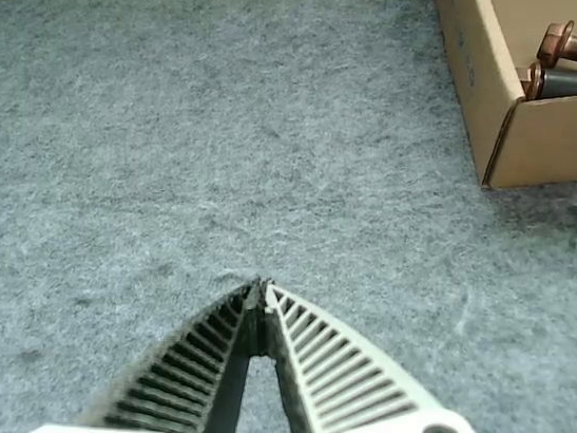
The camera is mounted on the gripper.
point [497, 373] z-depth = 160 mm.
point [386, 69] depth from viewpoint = 239 mm.
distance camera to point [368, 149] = 216 mm.
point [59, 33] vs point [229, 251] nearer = Point [229, 251].
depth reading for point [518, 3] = 243 mm.
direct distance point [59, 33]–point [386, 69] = 206 mm.
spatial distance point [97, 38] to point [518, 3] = 237 mm.
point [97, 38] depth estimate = 291 mm.
